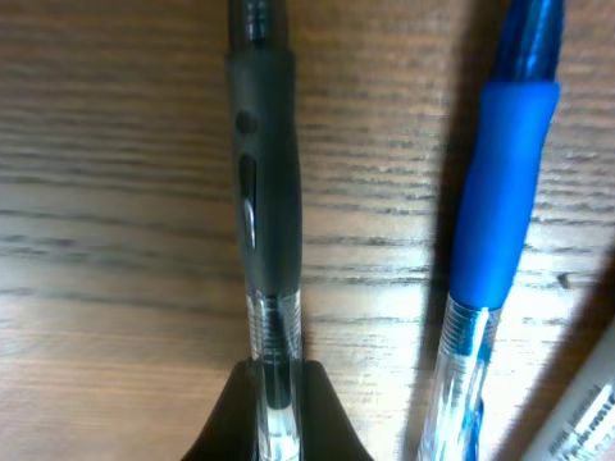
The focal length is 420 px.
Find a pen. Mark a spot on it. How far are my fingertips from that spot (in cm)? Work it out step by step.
Where the fingertips would meet: at (281, 382), depth ≈ 9.5 cm
Pen: at (520, 91), depth ≈ 6.3 cm
Forward = object depth - fingertip depth = 6.3 - 9.5 = -3.2 cm
Right of the fingertips ≈ 3.7 cm
Down from the fingertips ≈ -5.6 cm
Distance = sqrt(forward^2 + right^2 + down^2) = sqrt((-3.2)^2 + 3.7^2 + (-5.6)^2) = 7.4 cm
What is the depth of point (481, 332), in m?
0.083
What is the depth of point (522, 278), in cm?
8.9
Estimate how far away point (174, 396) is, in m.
0.107
